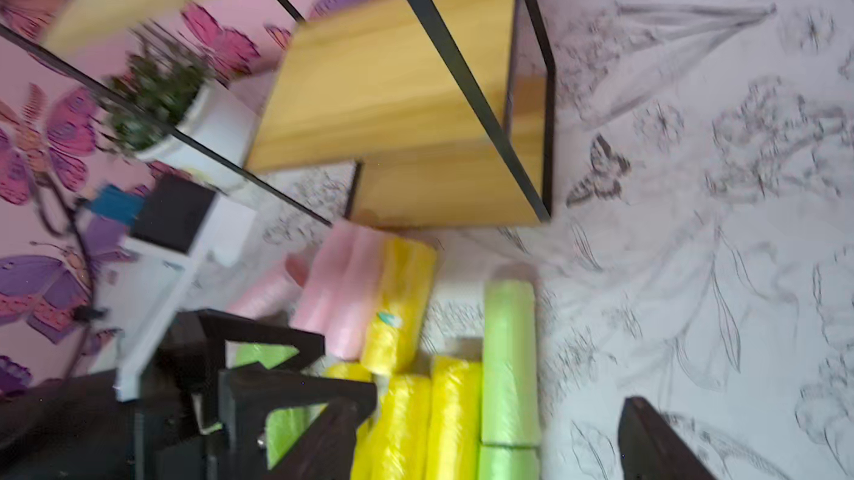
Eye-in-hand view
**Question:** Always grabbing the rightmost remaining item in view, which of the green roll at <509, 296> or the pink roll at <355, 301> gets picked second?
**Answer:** The pink roll.

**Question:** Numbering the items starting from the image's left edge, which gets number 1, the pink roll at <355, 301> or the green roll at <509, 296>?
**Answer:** The pink roll.

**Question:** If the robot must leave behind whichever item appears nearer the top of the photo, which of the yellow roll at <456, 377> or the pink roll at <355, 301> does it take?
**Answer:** The yellow roll.

